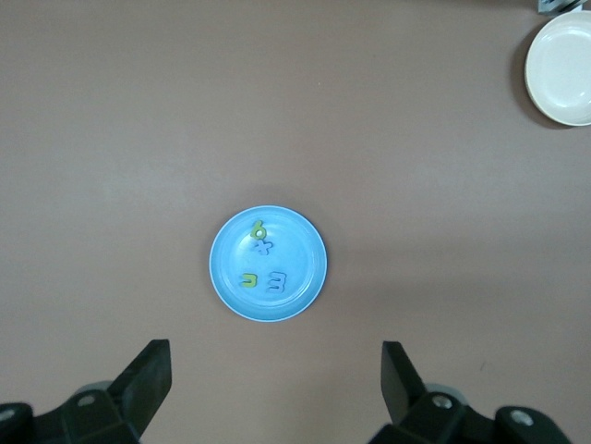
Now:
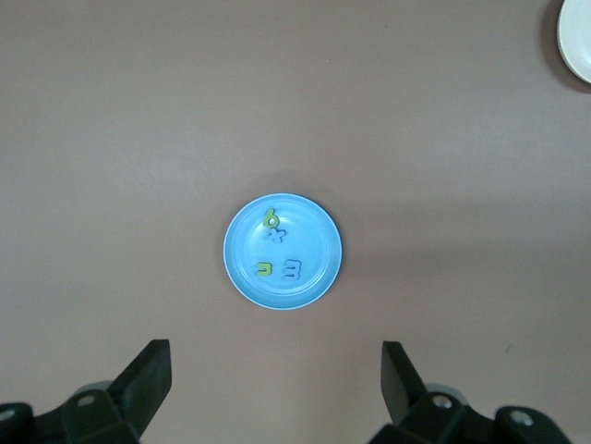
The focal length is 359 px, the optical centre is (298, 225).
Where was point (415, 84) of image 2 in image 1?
[399, 110]
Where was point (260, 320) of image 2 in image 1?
[242, 333]
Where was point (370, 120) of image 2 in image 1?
[358, 141]
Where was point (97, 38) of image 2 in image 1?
[95, 45]
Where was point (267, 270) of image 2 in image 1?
[252, 282]
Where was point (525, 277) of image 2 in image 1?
[499, 295]
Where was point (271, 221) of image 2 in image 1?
[259, 233]
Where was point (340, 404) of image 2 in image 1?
[319, 422]
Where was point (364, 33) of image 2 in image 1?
[354, 60]
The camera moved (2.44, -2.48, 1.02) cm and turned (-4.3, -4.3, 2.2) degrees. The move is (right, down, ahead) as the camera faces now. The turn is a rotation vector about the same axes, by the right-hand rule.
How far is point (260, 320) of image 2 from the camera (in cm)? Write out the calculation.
Same point in image 1: (242, 333)
Lens distortion: small
With the camera's turn undone = (242, 333) rotated by (4.3, 4.3, -2.2) degrees = (274, 305)
Disparity in y = 305 - 320 = -15 px
Pixels from centre = 305 - 225 = 80 px
Depth = (focal length * move down - pixels from centre * move ahead) / disparity = (359 * (-2.48) - 80 * 1.02) / (-15) = (-890.32 - 81.6) / (-15) = -971.92 / (-15) = 64.8 cm
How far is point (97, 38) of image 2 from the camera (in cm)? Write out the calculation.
Same point in image 1: (95, 45)
Lens distortion: small
With the camera's turn undone = (95, 45) rotated by (4.3, 4.3, -2.2) degrees = (115, 26)
Disparity in x = 115 - 97 = 18 px
Pixels from centre = 115 - 298 = -183 px
Depth = (focal length * move right - pixels from centre * move ahead) / disparity = (359 * 2.44 - (-183) * 1.02) / 18 = (875.96 - (-186.66)) / 18 = 1062.62 / 18 = 59.0 cm
